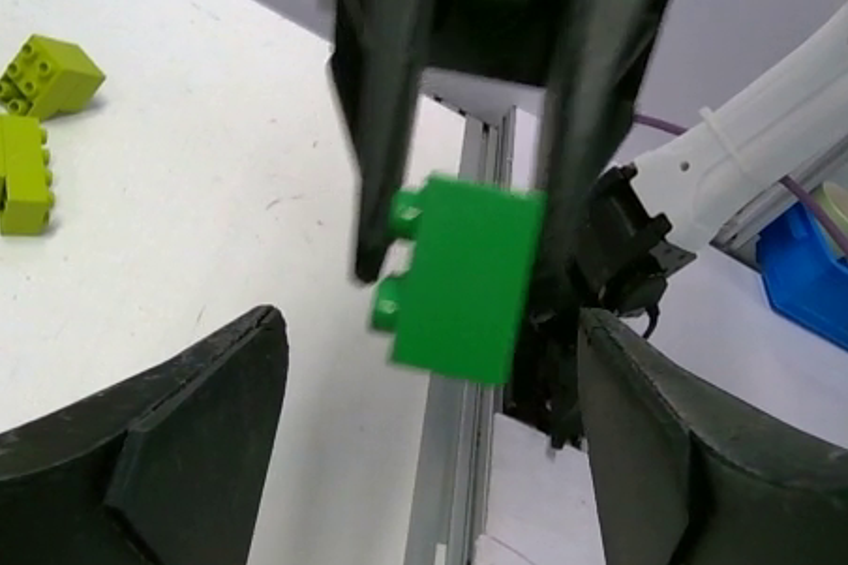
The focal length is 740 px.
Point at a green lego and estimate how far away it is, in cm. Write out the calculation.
Position in the image: (451, 312)
Edge pixels: (438, 372), (472, 185)
Apparent size = √((472 - 438)² + (372 - 185)²) = 190 px
Actual size ≈ 3.1 cm
Distance = focal length · actual size / apparent size = 740 · 3.1 / 190 = 12.1 cm
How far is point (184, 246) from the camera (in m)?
0.465
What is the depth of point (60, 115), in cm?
47.7
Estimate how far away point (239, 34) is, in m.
0.633
